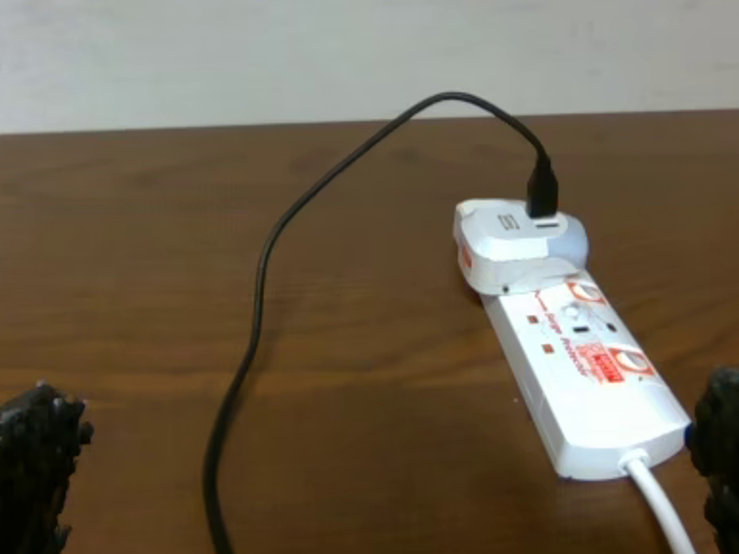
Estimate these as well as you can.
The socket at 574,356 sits 31 centimetres from the camera.
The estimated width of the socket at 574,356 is 7 centimetres.
